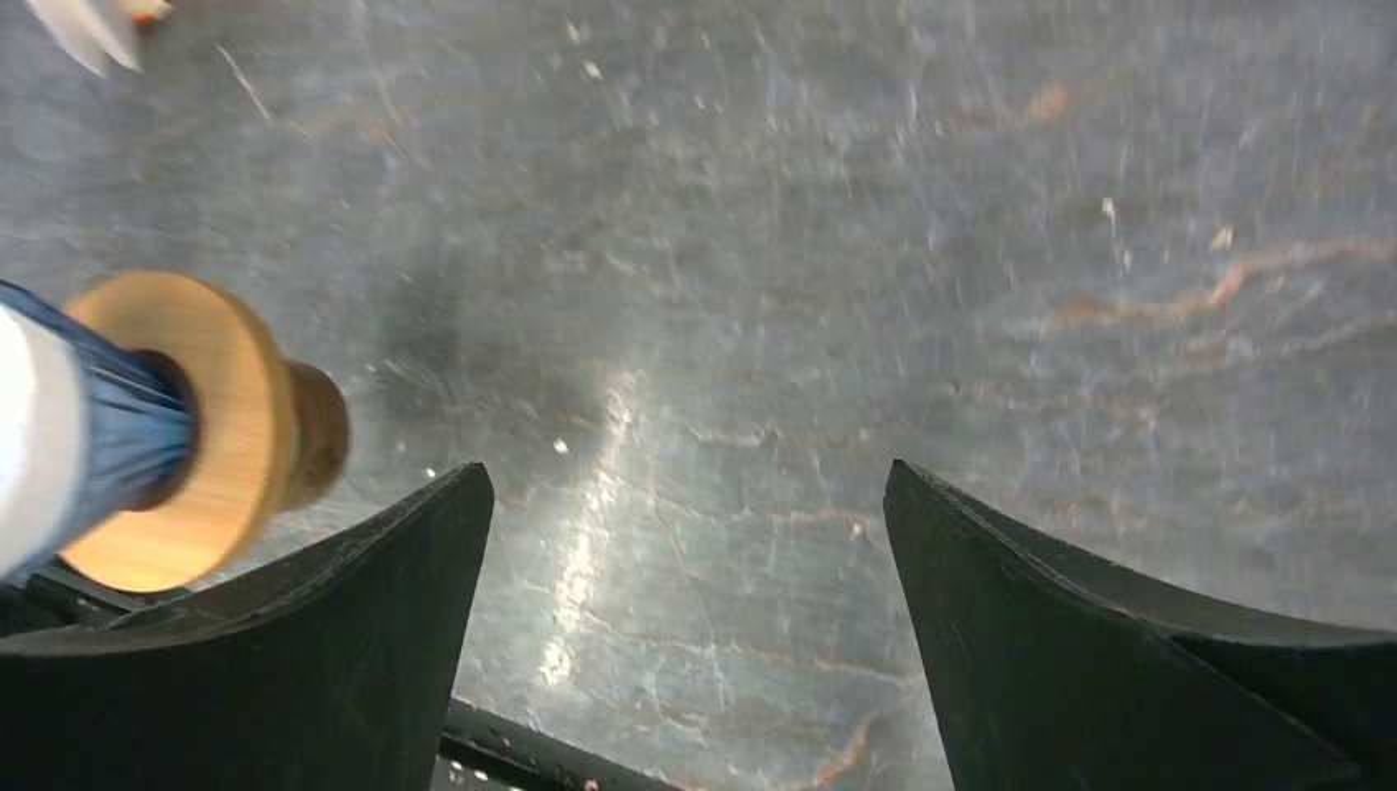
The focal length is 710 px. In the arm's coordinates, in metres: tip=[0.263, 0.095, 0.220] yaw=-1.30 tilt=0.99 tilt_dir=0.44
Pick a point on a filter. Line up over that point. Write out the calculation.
Filter: pixel (99, 424)
Where the gripper would land: (794, 465)
Offset right in the image ≈ -0.179 m
Offset up in the image ≈ 0.016 m
Image right, in the arm's axes = (cos(yaw), sin(yaw)) = (cos(-1.30), sin(-1.30)) = (0.267, -0.964)
Image up, in the arm's axes = (-sin(yaw), cos(yaw)) = (0.964, 0.267)
Move = offset right · image right + offset up · image up = -0.179 · (0.267, -0.964) + 0.016 · (0.964, 0.267) = (-0.032, 0.177) m
Target = tip + move = (0.263, 0.095) + (-0.032, 0.177) = (0.231, 0.272) m
Distance to move = √((-0.032)² + 0.177²) = 0.180 m
Already lined up (within 0.02 m)? 0.180 ≥ 0.02, so no
